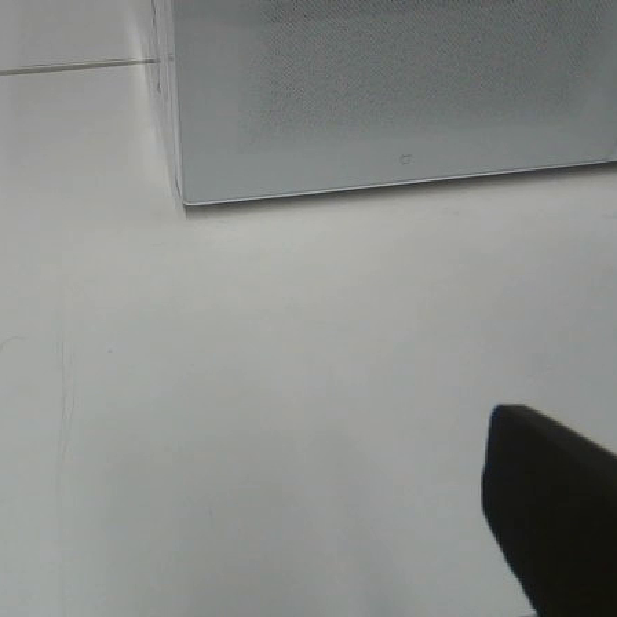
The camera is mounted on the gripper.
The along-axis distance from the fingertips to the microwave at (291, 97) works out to 14.7 in.
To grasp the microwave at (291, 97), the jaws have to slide right.
